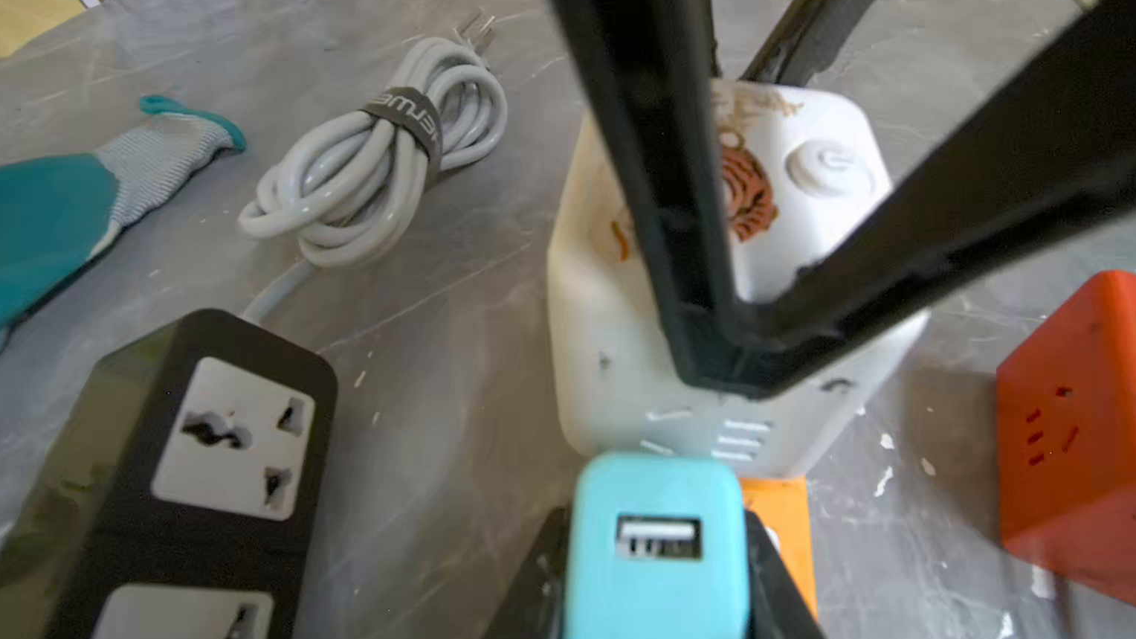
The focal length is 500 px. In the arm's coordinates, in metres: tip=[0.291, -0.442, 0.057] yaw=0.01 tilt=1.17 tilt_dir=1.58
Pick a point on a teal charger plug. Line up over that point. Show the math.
Teal charger plug: at (656, 577)
Going straight down, the gripper lands at: (644, 537)
Offset right in the picture ≈ 0.002 m
Offset up in the picture ≈ -0.009 m
Picture right, in the arm's axes = (cos(yaw), sin(yaw)) = (cos(0.01), sin(0.01)) = (1.000, 0.010)
Picture up, in the arm's axes = (-sin(yaw), cos(yaw)) = (-0.010, 1.000)
Move = offset right · picture right + offset up · picture up = 0.002 · (1.000, 0.010) + (-0.009) · (-0.010, 1.000) = (0.002, -0.009) m
New position = tip + move = (0.291, -0.442) + (0.002, -0.009) = (0.293, -0.451) m
Length of the move = √(0.002² + (-0.009)²) = 0.009 m
Lined up before moving (within 0.02 m)? 0.009 < 0.02, so yes
